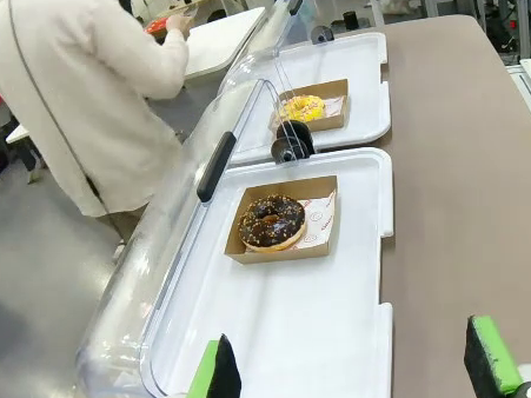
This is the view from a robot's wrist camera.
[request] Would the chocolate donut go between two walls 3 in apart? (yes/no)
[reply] no
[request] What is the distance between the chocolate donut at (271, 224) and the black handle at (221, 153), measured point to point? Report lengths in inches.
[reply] 7.1 in
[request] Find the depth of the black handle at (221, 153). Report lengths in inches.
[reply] 15.7 in
